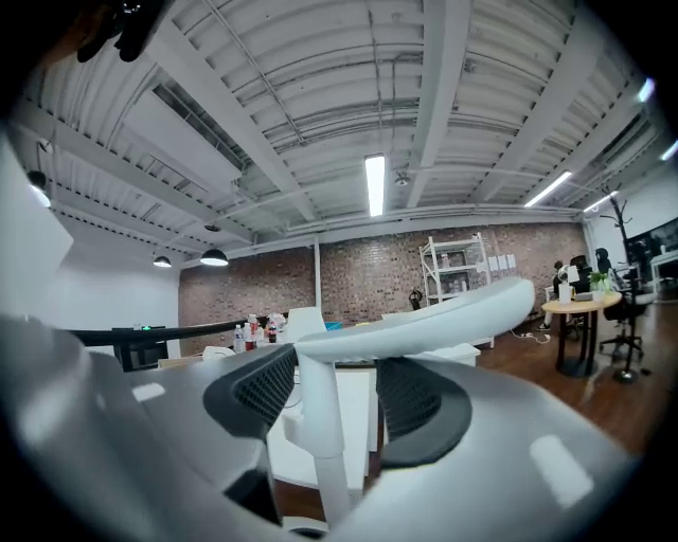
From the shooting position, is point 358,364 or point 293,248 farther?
point 293,248

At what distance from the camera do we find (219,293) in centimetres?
405.9

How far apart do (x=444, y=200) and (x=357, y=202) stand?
6.387ft

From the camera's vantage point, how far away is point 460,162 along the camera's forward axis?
189.7 centimetres

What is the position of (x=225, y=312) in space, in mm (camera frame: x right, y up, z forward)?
(-3076, -1289, 3908)

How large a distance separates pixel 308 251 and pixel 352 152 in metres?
2.259

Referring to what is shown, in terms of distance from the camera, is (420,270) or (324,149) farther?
(420,270)

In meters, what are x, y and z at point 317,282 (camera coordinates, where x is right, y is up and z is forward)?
(-0.363, -0.312, 3.276)

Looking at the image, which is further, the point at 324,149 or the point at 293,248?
the point at 293,248

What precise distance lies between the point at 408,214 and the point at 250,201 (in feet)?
9.332

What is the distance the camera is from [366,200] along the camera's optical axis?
304.9 cm

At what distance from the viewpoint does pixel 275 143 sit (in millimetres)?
1631

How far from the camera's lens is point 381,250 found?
10.648 feet

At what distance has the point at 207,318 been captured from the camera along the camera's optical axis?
4048mm

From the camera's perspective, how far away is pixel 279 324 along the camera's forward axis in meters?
1.612

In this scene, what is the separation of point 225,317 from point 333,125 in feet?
16.147

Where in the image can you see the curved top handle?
(424, 312)

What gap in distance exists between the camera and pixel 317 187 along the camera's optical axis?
207.1 cm
